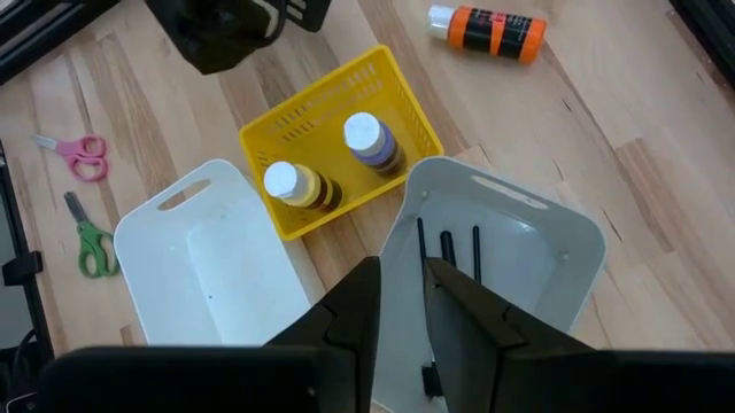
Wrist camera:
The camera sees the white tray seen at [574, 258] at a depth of 28 centimeters.
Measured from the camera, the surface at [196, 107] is 42 centimeters away.
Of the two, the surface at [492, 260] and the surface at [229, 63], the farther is the surface at [492, 260].
